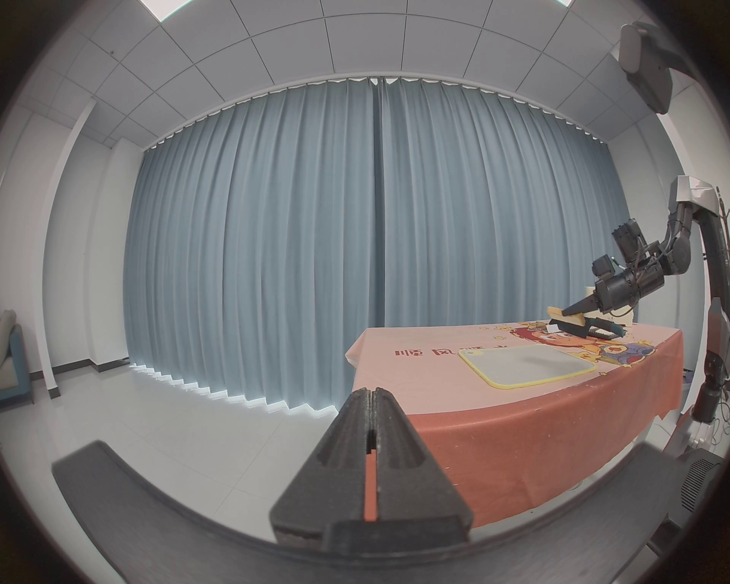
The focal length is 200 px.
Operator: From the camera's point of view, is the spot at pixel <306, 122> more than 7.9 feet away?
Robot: no
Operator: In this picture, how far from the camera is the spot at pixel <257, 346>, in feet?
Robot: 4.3
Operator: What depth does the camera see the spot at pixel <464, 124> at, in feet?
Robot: 4.1
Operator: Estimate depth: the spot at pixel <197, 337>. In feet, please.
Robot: 4.4
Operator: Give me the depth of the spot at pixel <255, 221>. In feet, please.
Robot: 4.3
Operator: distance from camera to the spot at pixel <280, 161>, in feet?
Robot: 4.3
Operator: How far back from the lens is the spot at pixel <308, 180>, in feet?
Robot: 4.2
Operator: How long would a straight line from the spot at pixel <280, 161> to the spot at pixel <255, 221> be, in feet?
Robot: 1.7
